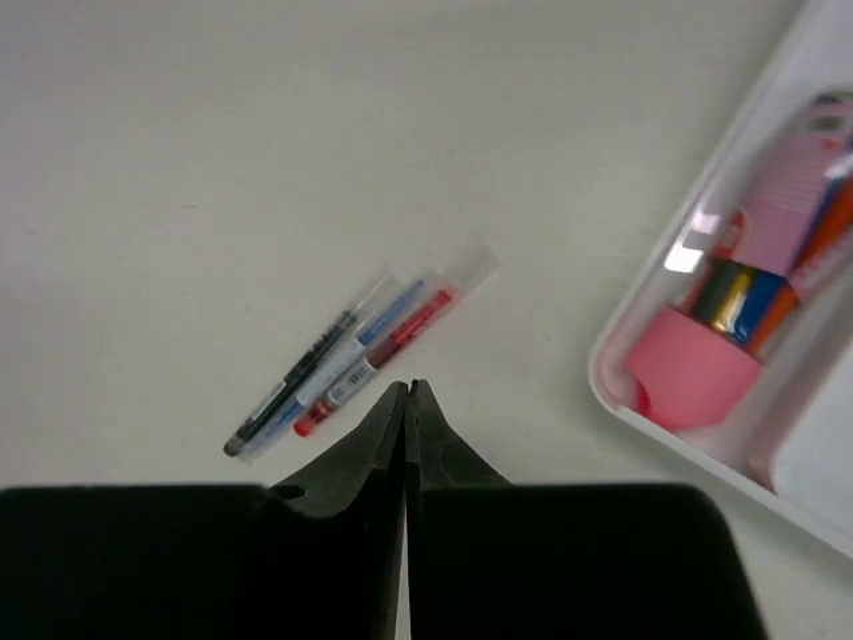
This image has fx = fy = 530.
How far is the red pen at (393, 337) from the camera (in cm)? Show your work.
Physical span ≈ 14.0 cm
Edges: (293, 427), (491, 252)
Apparent span = sqrt((491 - 293)^2 + (427 - 252)^2) = 264 px
Depth = focal length * physical span / apparent span = 530 * 14.0 / 264 = 28.1 cm
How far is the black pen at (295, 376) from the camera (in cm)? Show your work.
Physical span ≈ 13.8 cm
Edges: (225, 451), (391, 276)
Apparent span = sqrt((391 - 225)^2 + (451 - 276)^2) = 241 px
Depth = focal length * physical span / apparent span = 530 * 13.8 / 241 = 30.3 cm
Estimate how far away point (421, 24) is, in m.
0.283
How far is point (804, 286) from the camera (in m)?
0.177
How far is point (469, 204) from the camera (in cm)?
26.4
